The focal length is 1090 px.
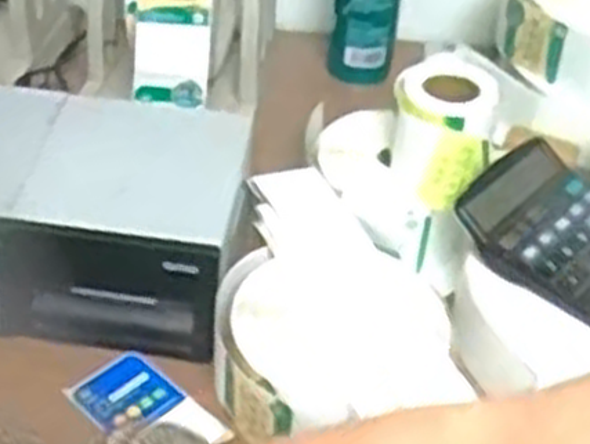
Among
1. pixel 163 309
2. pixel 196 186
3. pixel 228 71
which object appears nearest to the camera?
pixel 163 309

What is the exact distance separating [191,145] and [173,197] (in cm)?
4.3

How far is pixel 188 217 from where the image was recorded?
84.8cm

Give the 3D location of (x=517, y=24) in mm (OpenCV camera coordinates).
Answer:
(204, -182, 1022)

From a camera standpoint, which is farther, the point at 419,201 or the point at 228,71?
the point at 228,71

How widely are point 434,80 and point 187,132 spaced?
0.664 feet

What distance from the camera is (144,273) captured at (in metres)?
0.74

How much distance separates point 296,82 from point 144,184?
37.7 cm

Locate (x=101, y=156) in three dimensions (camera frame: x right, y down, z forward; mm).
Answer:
(-150, -50, 834)

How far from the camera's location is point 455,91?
884 mm

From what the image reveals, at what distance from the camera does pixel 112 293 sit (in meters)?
0.76

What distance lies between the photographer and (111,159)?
836 millimetres

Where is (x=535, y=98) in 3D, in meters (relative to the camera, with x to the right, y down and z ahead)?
(0.218, -0.112, 1.014)

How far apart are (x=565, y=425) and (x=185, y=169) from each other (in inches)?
25.71

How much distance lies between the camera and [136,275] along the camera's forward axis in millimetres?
746

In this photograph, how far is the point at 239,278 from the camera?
78.1cm

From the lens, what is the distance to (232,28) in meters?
1.04

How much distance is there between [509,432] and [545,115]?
82.4 cm

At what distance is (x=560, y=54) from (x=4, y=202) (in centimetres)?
51.9

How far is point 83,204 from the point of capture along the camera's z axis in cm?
81.2

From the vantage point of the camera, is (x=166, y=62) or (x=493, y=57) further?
(x=493, y=57)

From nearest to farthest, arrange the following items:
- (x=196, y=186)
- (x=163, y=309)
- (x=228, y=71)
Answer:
(x=163, y=309)
(x=196, y=186)
(x=228, y=71)

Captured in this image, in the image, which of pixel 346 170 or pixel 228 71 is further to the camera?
pixel 228 71
